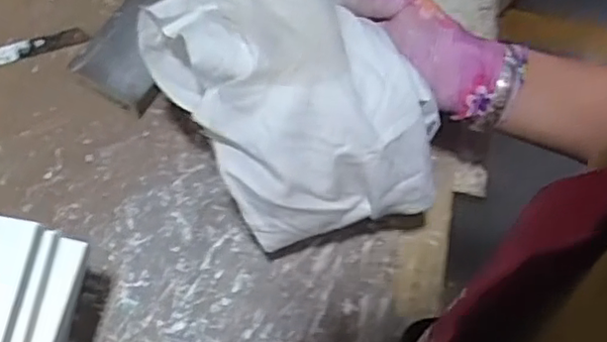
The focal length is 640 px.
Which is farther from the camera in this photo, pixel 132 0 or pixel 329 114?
pixel 132 0

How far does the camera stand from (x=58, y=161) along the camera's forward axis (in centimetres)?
51.3

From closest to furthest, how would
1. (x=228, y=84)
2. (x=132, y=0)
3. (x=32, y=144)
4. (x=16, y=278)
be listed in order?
(x=16, y=278) < (x=228, y=84) < (x=32, y=144) < (x=132, y=0)

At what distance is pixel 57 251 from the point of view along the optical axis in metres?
0.374

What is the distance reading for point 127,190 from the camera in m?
0.512

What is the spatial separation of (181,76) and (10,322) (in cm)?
19.5

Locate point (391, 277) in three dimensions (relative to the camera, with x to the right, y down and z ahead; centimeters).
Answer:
(6.8, 8.3, 50.3)

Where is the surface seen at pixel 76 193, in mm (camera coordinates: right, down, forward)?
(-182, 18, 504)

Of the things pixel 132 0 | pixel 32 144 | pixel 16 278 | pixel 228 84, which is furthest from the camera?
pixel 132 0

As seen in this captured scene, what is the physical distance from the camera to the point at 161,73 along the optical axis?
17.25 inches

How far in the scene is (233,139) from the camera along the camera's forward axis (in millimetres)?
408

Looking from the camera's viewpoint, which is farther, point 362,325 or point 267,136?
point 362,325

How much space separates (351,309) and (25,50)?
36.5 cm

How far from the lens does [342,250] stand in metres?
0.506

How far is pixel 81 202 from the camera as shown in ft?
1.649

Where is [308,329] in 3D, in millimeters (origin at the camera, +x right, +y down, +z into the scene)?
(3, 119, 479)

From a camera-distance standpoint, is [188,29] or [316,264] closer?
[188,29]

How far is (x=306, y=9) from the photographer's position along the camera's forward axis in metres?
0.426

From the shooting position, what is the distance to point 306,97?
1.308 feet

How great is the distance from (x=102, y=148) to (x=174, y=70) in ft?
0.414

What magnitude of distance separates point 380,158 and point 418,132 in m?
0.031

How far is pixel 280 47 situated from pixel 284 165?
0.074m

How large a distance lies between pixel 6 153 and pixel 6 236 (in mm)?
189
